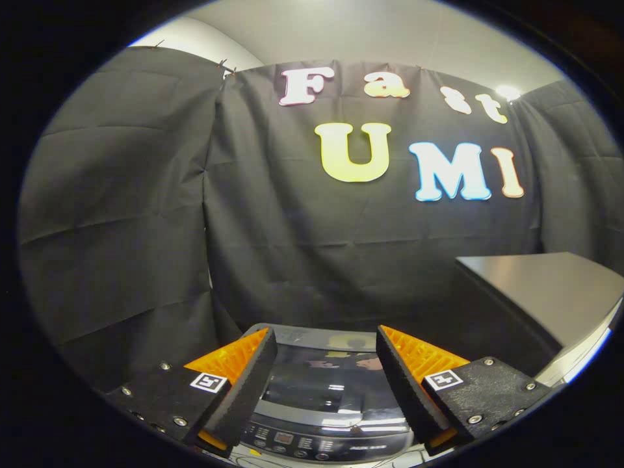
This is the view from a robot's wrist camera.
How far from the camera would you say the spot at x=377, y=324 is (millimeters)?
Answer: Maybe 802 mm.
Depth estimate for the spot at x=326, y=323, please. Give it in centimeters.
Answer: It's about 81.7 cm away.
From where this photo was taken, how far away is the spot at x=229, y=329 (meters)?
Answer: Approximately 0.731 m.
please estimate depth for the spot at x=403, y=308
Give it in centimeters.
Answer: Maybe 78.9 cm.
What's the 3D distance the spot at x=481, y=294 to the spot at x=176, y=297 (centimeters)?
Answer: Around 81.9 cm.
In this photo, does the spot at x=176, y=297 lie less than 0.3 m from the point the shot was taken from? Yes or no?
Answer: no
